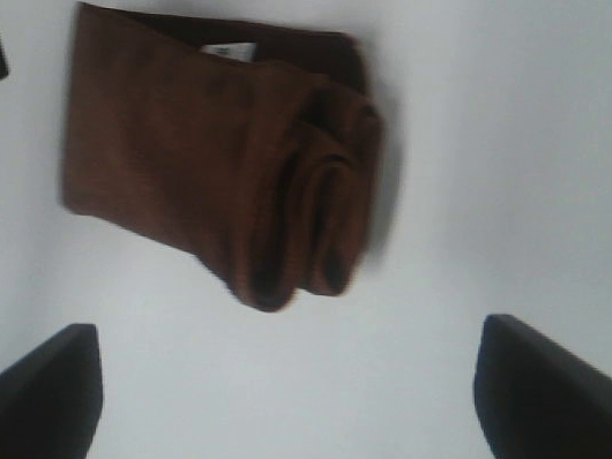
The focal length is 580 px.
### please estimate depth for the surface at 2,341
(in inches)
14.6 in

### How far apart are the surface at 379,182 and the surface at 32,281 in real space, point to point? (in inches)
9.0 in

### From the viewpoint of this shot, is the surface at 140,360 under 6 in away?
no

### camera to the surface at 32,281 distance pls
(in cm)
35.8 cm

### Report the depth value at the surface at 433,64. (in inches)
10.3 in

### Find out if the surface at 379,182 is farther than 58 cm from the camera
no

